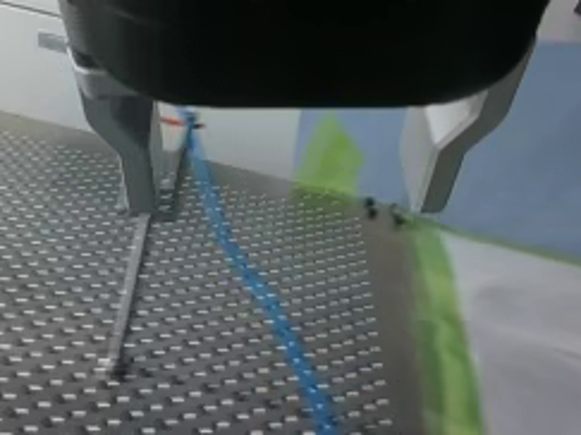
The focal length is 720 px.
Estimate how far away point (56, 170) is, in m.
0.702
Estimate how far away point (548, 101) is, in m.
1.090
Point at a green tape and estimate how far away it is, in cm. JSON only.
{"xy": [333, 156], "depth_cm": 83.9}
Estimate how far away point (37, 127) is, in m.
0.802
